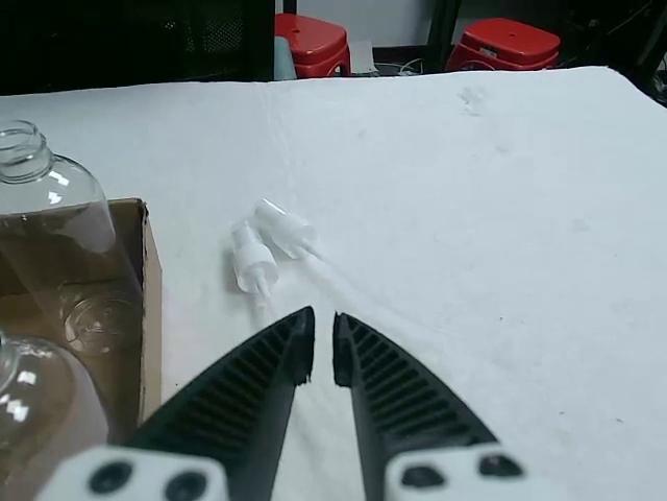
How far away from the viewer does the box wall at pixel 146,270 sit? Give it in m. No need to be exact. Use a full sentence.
The range from the camera to the box wall at pixel 146,270 is 0.23 m.
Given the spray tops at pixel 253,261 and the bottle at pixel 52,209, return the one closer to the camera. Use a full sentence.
Of the two, the spray tops at pixel 253,261 and the bottle at pixel 52,209, the one nearest the camera is the bottle.
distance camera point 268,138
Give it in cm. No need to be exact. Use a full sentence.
The depth of point 268,138 is 41 cm.
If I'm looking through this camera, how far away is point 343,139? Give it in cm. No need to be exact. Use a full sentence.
Along the camera's viewing axis, point 343,139 is 41 cm out.
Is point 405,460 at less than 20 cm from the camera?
yep
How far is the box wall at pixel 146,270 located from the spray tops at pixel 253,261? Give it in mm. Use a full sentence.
The 3D distance between the box wall at pixel 146,270 and the spray tops at pixel 253,261 comes to 69 mm.
